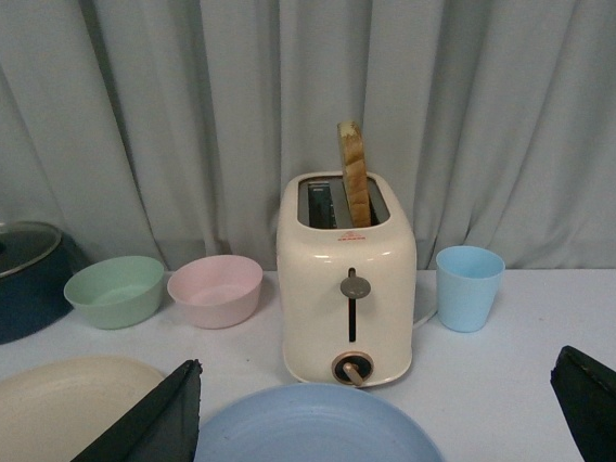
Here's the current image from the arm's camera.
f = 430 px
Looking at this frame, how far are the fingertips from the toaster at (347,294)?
roughly 9.7 inches
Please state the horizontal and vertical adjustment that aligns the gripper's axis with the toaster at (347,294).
0.4 inches right and 4.9 inches down
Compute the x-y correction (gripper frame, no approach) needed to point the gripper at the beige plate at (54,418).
10.3 inches left and 10.1 inches down
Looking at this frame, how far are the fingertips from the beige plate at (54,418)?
roughly 16.4 inches
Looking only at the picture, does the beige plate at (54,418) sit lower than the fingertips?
yes
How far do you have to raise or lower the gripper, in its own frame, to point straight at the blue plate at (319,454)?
9.9 inches down
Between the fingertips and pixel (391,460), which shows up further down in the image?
pixel (391,460)
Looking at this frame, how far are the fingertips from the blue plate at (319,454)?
roughly 11.7 inches
